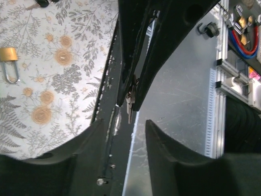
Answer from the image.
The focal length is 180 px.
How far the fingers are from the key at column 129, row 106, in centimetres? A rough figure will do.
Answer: 2
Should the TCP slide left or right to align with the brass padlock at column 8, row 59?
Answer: left
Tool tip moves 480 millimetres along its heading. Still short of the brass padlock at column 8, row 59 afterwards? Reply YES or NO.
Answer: NO
